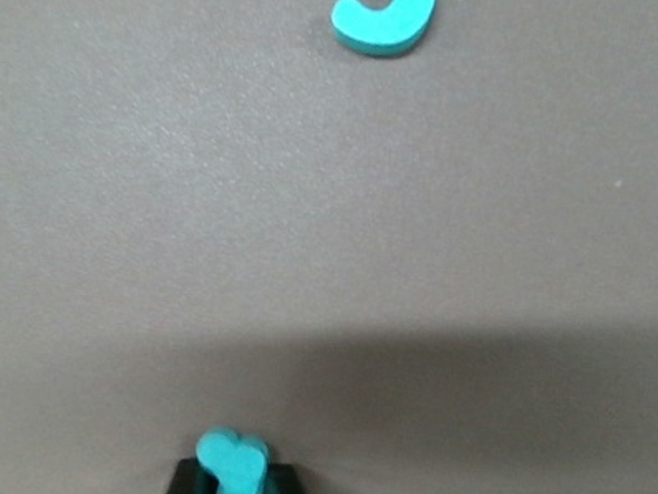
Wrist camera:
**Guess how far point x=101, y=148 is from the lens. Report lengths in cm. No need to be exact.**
15 centimeters.

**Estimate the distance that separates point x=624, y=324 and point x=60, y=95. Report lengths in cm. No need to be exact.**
15 centimeters.

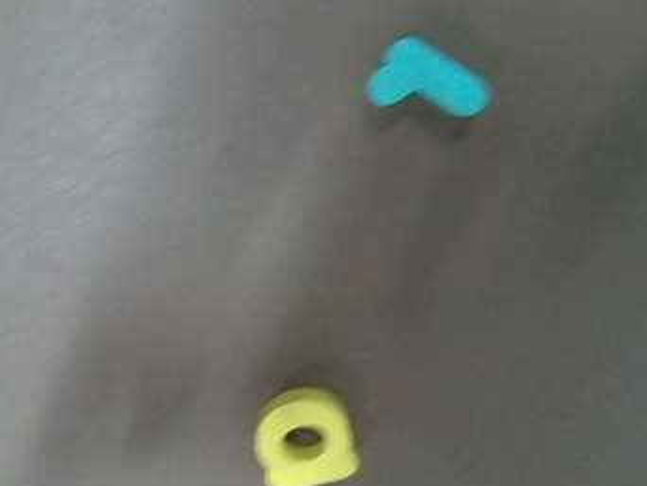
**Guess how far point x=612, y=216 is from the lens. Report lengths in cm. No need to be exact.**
19 centimeters.

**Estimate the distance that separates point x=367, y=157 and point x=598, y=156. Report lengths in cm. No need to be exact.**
6 centimeters.

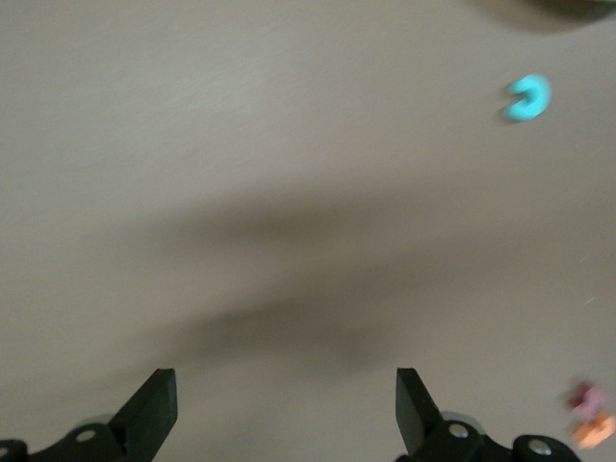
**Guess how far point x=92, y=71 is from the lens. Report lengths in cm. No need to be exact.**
19 centimeters.

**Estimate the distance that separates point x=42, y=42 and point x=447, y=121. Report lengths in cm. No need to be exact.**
23 centimeters.

